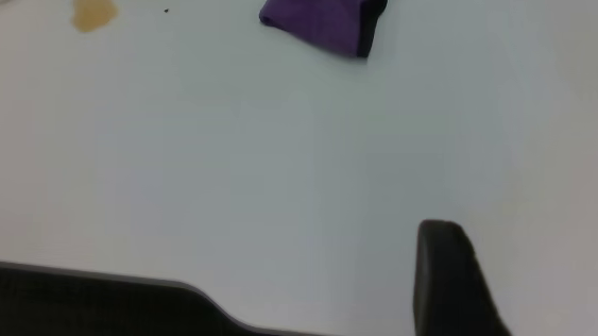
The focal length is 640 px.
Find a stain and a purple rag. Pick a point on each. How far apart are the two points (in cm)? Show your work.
Stain: pixel (94, 5), depth ≈ 59.8 cm
Purple rag: pixel (327, 0), depth ≈ 59.4 cm
Difference across the image ≈ 21.5 cm
Depth difference = 59.8 − 59.4 = 0.4 cm
Straight-line distance = √(difference across the image² + depth difference²) = √(21.5² + 0.4²) = 21.5 cm
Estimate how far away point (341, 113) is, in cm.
54.5
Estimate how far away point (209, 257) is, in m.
0.483
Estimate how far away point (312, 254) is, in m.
0.485
